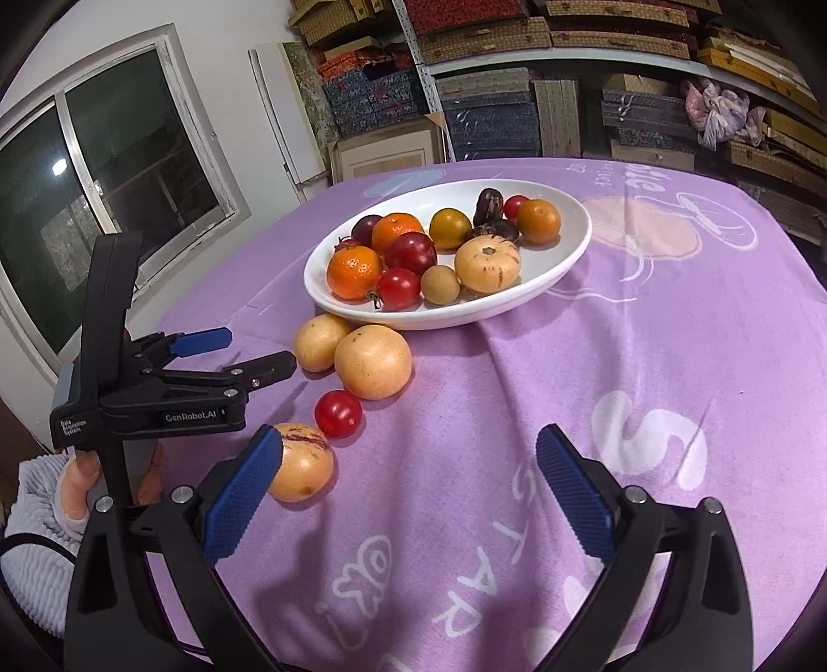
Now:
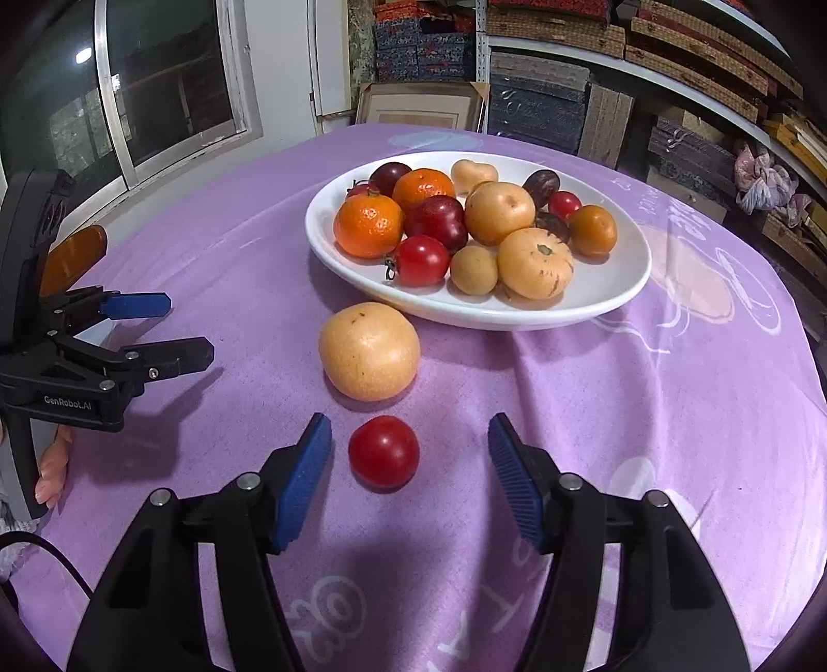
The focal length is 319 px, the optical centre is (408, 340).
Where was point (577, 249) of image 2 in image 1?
[529, 241]
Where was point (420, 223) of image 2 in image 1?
[397, 258]
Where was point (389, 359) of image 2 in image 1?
[386, 360]
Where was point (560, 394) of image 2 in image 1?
[530, 359]
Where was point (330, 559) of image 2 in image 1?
[370, 523]
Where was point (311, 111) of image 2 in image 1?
[289, 181]
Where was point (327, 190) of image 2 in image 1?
[318, 251]
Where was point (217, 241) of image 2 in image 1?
[237, 315]
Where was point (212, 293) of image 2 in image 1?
[243, 355]
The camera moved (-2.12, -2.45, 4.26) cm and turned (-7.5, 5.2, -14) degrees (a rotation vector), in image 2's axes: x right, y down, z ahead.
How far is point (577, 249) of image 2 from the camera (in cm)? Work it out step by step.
In image 1: (529, 241)
Lens distortion: too large to triangulate
Depth ≈ 20.6 cm
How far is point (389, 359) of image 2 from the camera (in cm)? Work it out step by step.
In image 1: (386, 360)
Lens distortion: small
Without the rotation = (386, 360) rotated by (7.5, -5.2, 14) degrees = (358, 309)
Parallax in y = 309 − 359 = -50 px
Pixels from centre = 309 − 340 = -31 px
Depth = (focal length × move down − pixels from centre × move ahead) / parallax = (319 × (-2.45) − (-31) × 4.26) / (-50) = (-781.55 − (-132.06)) / (-50) = -649.49 / (-50) = 13.0 cm
